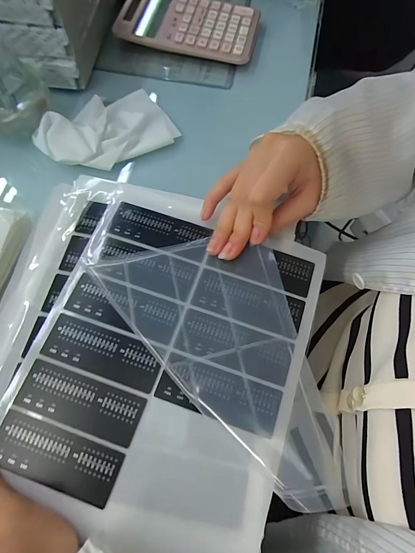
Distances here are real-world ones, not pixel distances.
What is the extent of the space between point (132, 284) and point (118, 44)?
0.34 metres

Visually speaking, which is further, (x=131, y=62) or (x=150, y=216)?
(x=131, y=62)

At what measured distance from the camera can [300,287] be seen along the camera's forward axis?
0.26m

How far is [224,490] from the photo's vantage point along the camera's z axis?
0.20 m

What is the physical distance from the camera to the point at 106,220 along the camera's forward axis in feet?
0.93

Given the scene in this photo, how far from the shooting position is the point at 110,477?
205 mm

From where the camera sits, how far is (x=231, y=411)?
0.726 feet

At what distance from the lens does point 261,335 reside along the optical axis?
243 millimetres

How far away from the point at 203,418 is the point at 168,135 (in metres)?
0.29

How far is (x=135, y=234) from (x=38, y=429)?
172 millimetres

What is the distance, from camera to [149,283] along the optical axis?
0.26 meters

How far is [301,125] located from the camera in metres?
0.24

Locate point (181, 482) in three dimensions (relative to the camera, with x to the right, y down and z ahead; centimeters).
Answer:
(-1.8, 14.4, 20.4)

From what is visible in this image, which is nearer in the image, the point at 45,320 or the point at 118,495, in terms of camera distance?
the point at 118,495

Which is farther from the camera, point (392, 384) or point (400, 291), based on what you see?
point (400, 291)

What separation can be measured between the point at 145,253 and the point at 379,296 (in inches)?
8.34

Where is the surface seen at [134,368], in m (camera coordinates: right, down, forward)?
(-0.057, 0.072, 0.233)

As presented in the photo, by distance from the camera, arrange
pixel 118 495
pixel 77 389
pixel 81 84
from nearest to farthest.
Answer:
pixel 118 495
pixel 77 389
pixel 81 84

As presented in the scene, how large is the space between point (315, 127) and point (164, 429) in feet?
0.85

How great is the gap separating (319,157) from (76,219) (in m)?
0.22

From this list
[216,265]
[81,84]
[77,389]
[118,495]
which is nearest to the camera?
[118,495]

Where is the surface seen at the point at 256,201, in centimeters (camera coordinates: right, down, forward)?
(3.7, -5.6, 22.9)

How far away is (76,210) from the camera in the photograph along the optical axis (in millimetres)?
290
